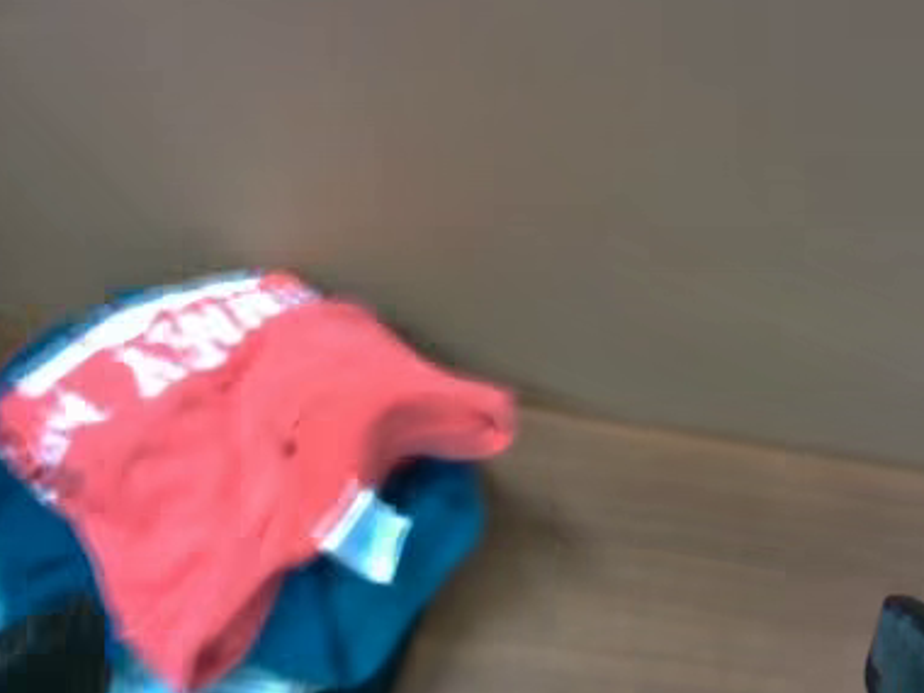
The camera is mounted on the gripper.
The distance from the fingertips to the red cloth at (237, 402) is 13.1 in.
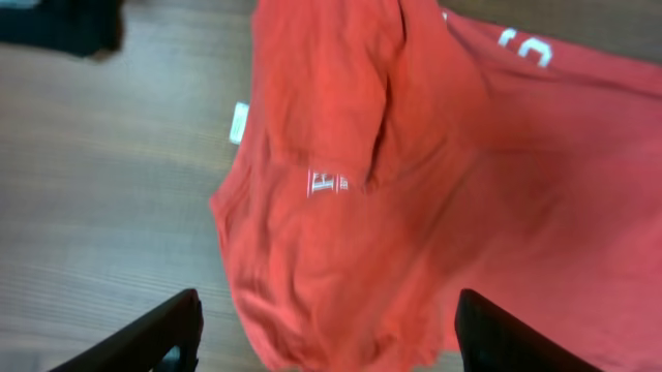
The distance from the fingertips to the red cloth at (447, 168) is 10.1 in.
